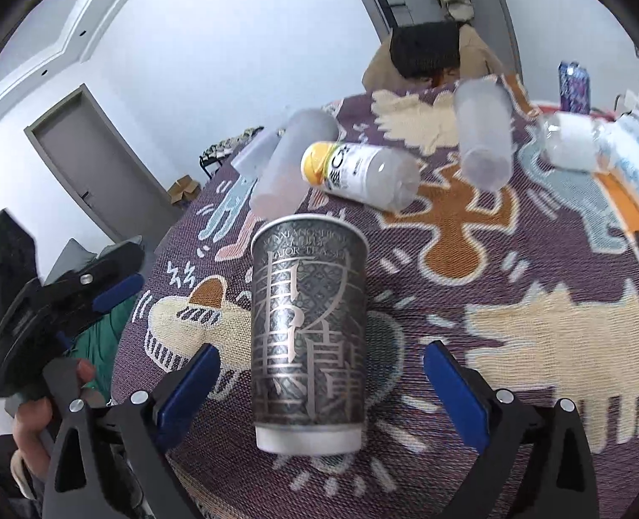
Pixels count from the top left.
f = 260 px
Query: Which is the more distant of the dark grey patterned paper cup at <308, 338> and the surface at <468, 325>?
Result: the surface at <468, 325>
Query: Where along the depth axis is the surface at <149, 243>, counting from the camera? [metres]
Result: 2.313 metres
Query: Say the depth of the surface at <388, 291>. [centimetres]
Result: 20.1 centimetres
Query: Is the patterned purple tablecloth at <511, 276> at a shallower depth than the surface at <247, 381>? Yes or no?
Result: yes
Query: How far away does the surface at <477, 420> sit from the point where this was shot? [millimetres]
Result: 60 millimetres
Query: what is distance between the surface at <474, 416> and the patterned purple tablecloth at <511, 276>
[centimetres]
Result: 14.4 centimetres
